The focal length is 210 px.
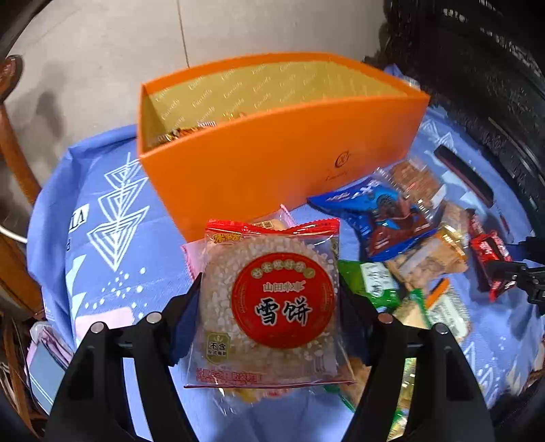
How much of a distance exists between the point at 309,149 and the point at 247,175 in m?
0.054

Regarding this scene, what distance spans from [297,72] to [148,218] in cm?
33.9

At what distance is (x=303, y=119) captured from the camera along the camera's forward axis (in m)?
0.129

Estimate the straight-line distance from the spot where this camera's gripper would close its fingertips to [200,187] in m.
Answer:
0.074

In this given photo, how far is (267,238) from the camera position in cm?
11.5

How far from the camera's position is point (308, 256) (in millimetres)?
110

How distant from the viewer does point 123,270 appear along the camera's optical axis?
18.0 centimetres

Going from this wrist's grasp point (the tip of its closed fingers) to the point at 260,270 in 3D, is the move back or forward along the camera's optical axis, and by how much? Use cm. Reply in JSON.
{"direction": "back", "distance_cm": 2.6}

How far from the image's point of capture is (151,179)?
10.7cm

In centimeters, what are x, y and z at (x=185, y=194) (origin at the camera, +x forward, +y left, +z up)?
(13.0, 5.5, 1.9)

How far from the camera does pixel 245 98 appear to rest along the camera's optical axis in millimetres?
302

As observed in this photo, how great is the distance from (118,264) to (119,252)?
0.050ft

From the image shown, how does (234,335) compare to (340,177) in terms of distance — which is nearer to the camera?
(234,335)

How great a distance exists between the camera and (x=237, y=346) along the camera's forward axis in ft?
0.275

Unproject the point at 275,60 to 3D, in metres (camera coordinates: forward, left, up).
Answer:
(0.267, -0.009, 0.269)

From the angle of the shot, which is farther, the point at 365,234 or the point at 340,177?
the point at 340,177

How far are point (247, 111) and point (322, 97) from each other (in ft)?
0.545

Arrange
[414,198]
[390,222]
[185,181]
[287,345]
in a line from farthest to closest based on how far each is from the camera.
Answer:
[414,198] → [390,222] → [185,181] → [287,345]

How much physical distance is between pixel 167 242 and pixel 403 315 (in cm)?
22.6

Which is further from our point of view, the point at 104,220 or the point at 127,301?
the point at 104,220

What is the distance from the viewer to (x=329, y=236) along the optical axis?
11.9 cm

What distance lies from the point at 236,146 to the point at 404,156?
28.1 centimetres

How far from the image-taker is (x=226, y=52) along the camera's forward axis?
30.0 cm

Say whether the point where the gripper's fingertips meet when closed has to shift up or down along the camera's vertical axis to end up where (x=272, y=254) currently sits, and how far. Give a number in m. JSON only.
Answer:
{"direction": "up", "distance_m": 0.019}

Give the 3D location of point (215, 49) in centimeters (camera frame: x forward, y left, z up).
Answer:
(28.5, 10.3, 33.3)

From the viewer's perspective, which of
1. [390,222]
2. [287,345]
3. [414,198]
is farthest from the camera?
[414,198]

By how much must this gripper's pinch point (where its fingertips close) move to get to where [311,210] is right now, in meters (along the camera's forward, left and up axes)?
(0.087, -0.044, 0.049)
